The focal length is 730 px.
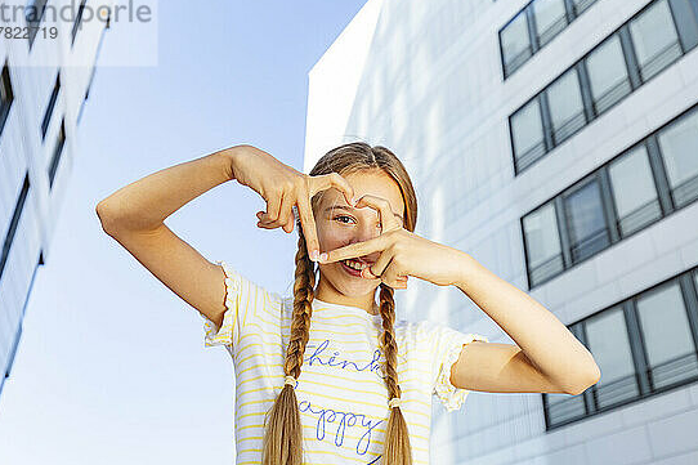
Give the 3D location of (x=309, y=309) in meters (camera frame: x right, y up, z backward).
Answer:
(-0.10, -0.20, -1.87)

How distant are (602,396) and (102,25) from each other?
479 inches

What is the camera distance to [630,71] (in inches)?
431

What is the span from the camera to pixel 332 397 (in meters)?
1.70

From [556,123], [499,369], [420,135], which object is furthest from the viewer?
[420,135]

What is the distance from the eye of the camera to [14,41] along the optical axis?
8.84 m

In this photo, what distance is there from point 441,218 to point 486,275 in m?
12.7

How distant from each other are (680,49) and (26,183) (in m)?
9.93

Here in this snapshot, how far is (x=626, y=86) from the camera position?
10.9 metres

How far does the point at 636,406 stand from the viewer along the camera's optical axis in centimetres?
935

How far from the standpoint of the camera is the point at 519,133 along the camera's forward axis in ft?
42.5

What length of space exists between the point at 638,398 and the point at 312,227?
890 centimetres

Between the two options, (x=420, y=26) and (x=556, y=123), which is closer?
(x=556, y=123)

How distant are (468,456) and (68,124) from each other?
32.1 feet

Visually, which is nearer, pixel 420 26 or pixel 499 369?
pixel 499 369

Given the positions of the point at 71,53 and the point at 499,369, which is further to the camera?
the point at 71,53

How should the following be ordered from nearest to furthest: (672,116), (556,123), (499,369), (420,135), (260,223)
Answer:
(260,223)
(499,369)
(672,116)
(556,123)
(420,135)

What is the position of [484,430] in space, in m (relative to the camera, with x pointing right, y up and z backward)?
(2.17, -3.17, -11.72)

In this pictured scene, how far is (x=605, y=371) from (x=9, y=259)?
869 cm

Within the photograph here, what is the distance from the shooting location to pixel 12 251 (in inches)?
433

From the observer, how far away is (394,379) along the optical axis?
175 centimetres

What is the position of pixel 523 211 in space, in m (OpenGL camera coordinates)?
(2.92, 0.34, -12.26)

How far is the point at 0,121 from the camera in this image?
8.99m
